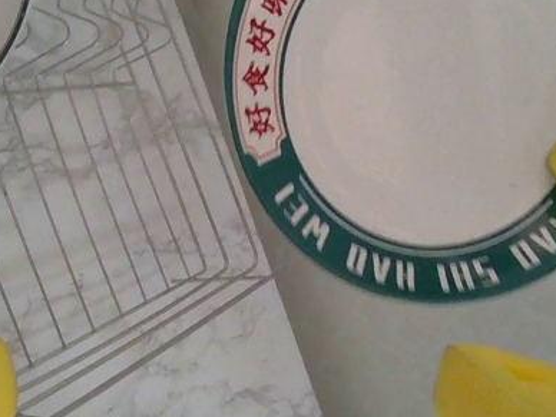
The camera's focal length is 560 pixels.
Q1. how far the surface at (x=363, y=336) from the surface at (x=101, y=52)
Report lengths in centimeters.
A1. roughly 44.5cm

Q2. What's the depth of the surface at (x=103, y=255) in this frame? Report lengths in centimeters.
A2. roughly 47.3cm

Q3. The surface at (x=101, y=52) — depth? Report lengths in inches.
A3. roughly 21.3in

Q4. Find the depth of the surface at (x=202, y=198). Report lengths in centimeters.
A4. roughly 60.7cm

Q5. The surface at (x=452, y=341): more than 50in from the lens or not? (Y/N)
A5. N

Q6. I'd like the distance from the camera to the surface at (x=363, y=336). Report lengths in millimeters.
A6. roughly 698mm

